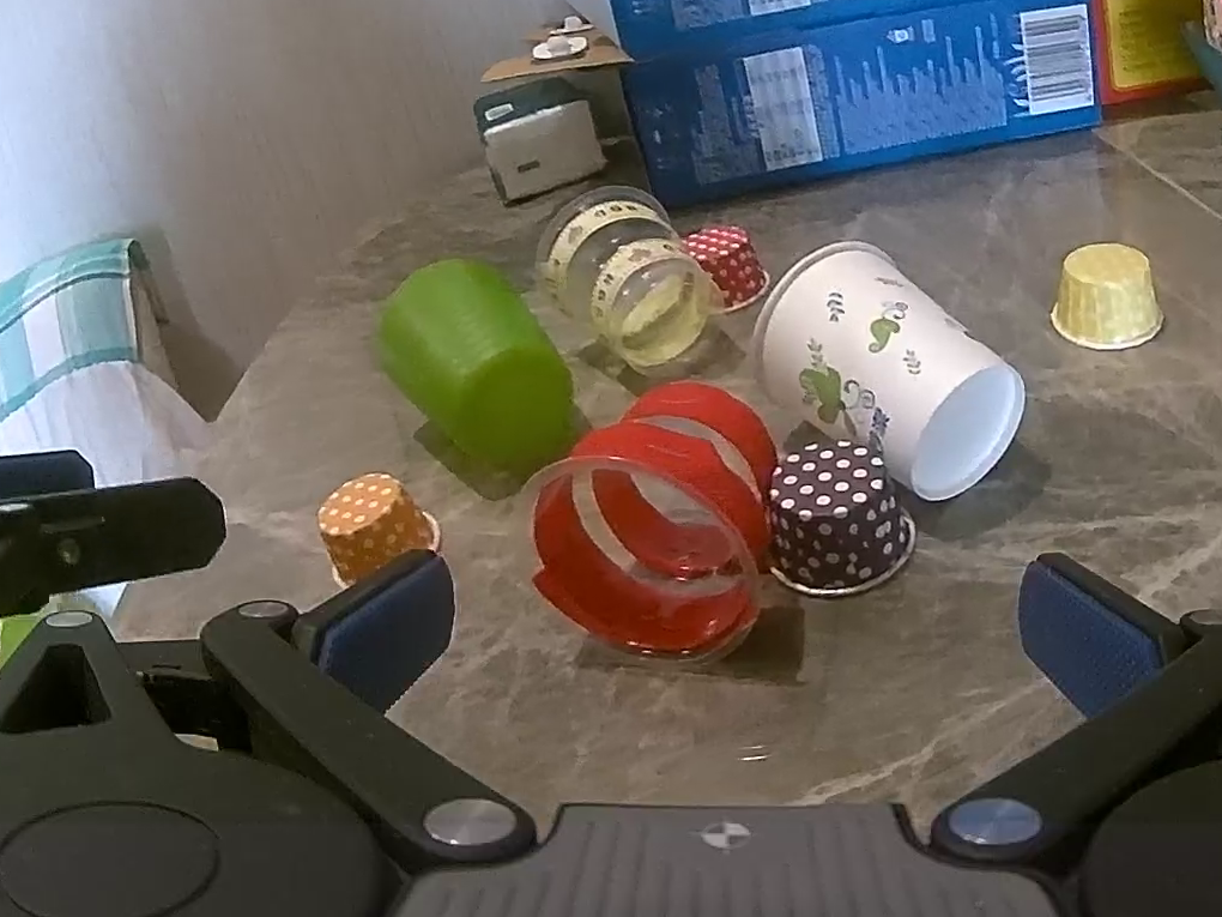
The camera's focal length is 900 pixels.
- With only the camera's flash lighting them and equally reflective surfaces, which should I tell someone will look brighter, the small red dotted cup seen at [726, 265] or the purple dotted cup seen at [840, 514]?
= the purple dotted cup
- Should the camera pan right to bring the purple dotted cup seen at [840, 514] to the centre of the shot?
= yes
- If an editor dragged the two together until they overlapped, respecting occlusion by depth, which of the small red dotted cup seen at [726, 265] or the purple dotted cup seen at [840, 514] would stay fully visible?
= the purple dotted cup
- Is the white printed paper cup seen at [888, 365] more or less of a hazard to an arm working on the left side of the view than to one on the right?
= less
